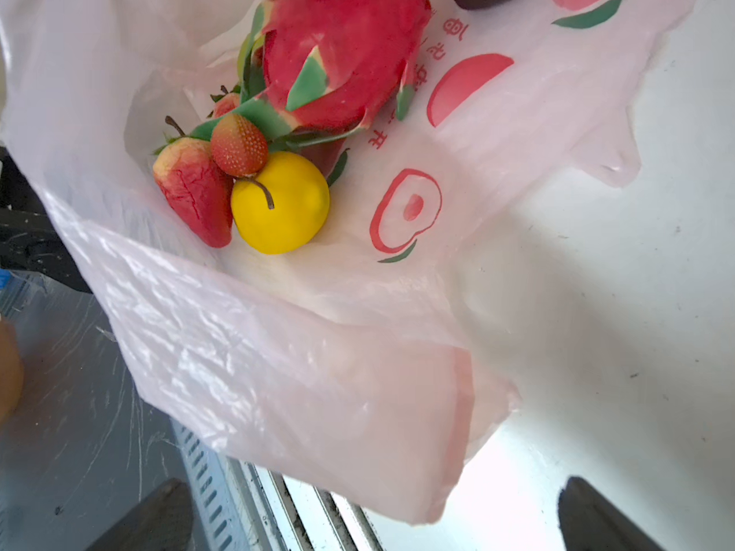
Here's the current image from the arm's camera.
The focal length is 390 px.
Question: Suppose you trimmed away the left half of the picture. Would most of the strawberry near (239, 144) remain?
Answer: No

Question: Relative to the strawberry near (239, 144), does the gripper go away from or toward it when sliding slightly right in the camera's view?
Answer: Away from

